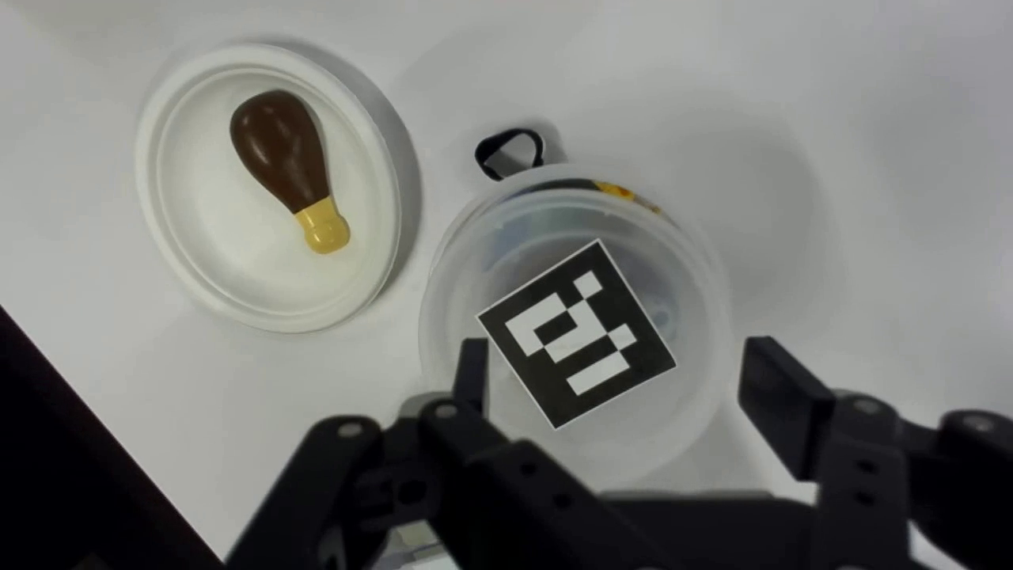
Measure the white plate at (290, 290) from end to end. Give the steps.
True span ≈ 15.0 cm
Edge pixels: (217, 49), (319, 328)
Apparent span = √((319 - 217)² + (328 - 49)²) = 297 px
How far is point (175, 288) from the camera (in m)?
0.36
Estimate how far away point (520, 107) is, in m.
0.28
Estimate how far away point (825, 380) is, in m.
0.29
